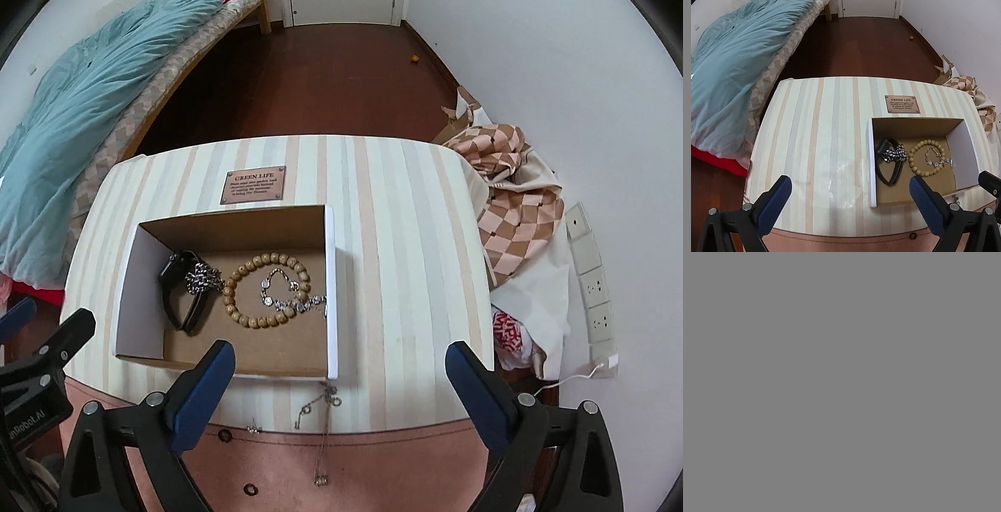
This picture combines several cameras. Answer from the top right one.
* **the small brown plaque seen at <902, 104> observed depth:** 295 millimeters
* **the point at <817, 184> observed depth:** 224 millimeters
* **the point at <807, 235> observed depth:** 179 millimeters
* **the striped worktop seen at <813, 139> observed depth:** 266 millimeters
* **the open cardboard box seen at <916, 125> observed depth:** 211 millimeters
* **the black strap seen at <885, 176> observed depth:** 222 millimeters
